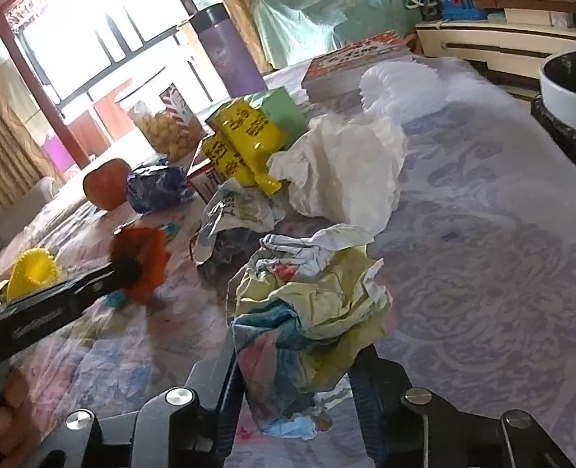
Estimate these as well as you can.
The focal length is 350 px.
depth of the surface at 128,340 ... 221 millimeters
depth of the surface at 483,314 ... 124 millimeters
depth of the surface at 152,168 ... 337 millimeters
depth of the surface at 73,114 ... 2476 millimeters
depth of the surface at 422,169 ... 216 millimeters
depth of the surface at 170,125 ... 469 millimeters
